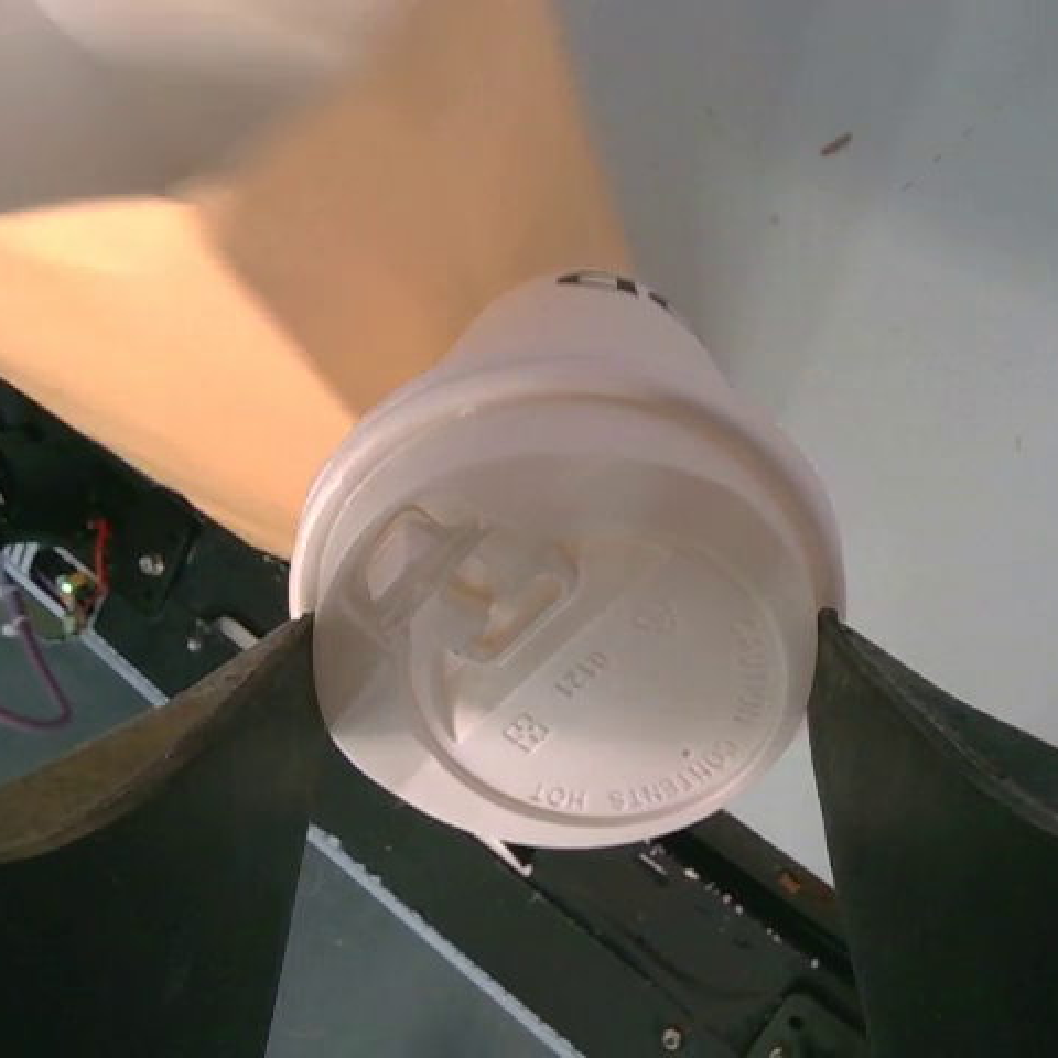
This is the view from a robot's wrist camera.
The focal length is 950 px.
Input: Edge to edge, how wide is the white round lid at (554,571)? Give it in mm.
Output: 74
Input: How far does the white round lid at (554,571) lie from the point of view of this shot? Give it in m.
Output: 0.138
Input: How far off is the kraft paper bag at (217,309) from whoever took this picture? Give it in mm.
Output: 211
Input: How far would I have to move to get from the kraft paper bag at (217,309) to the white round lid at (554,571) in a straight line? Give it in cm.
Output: 12.0
